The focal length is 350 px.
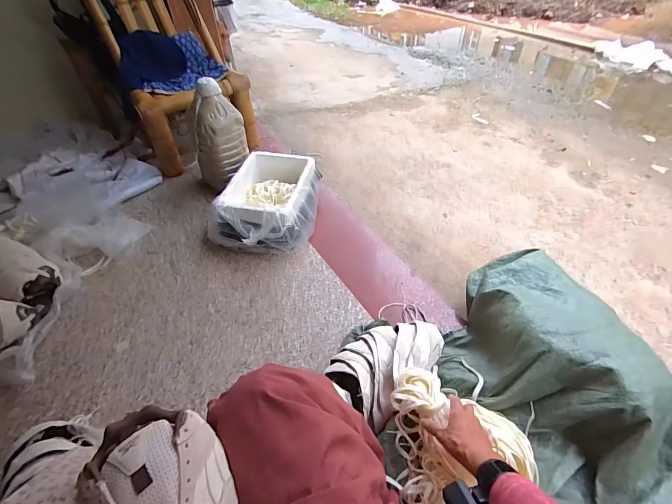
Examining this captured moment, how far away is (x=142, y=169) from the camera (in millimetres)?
1387

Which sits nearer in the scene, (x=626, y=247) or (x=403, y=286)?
(x=403, y=286)

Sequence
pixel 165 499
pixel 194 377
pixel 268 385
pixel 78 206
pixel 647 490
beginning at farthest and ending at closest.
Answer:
pixel 78 206, pixel 194 377, pixel 647 490, pixel 268 385, pixel 165 499

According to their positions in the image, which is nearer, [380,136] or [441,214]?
[441,214]

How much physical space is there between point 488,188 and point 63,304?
1604mm

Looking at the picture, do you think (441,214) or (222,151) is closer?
(222,151)

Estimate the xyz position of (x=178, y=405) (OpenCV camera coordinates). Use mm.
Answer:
(-363, 355, 804)

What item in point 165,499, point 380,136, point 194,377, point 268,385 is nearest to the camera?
point 165,499

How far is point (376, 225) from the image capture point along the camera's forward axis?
4.196 ft

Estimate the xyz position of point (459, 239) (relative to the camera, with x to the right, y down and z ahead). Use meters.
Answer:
(0.453, -0.048, 1.281)

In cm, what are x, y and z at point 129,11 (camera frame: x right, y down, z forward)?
(-82.6, -96.1, 139.2)

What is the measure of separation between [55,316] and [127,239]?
0.308 metres

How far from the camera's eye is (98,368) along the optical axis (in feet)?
2.779

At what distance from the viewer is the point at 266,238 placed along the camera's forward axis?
1.056 metres

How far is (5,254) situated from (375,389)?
3.414 feet

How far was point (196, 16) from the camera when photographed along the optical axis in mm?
1469

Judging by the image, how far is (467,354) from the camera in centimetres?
85.2

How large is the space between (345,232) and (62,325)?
2.807ft

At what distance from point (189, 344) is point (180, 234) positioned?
1.450 feet

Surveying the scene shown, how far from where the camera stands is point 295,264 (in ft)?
3.679

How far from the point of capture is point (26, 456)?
2.099 ft

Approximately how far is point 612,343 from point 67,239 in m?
1.396

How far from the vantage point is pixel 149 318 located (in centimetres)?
95.3
